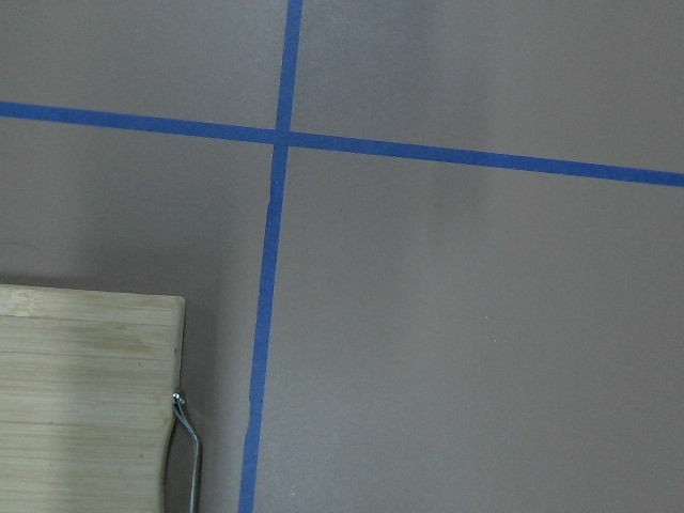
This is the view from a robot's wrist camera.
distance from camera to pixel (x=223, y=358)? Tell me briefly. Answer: In this image, the depth of pixel (x=223, y=358) is roughly 344 millimetres.
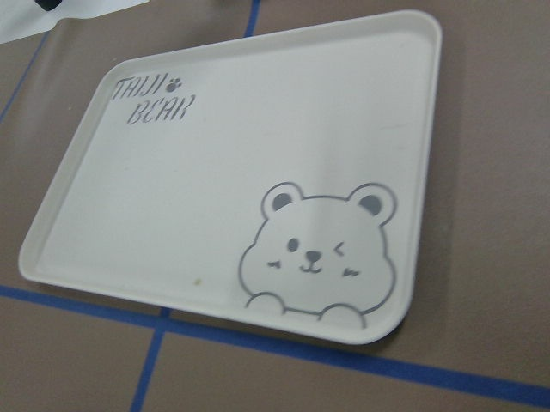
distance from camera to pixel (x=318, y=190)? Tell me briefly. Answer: In this image, the depth of pixel (x=318, y=190) is roughly 307 millimetres.
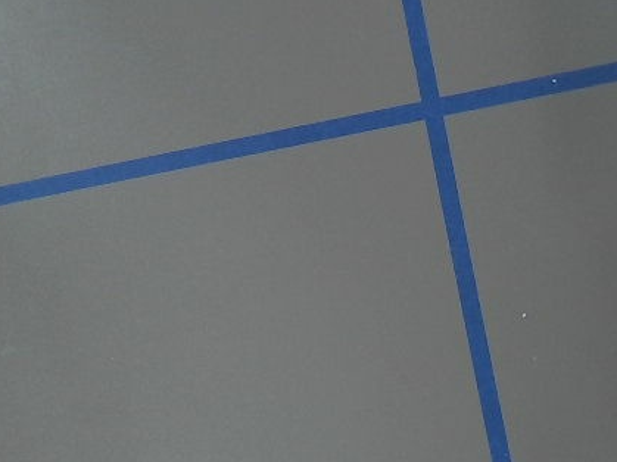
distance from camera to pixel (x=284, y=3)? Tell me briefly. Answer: In this image, the depth of pixel (x=284, y=3) is roughly 381 millimetres.
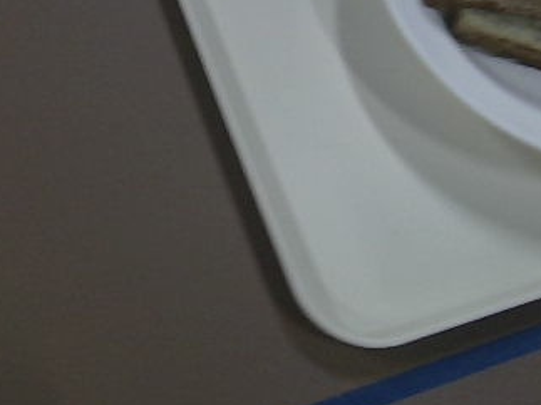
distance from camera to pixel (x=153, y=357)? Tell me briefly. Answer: In this image, the depth of pixel (x=153, y=357) is roughly 306 millimetres.
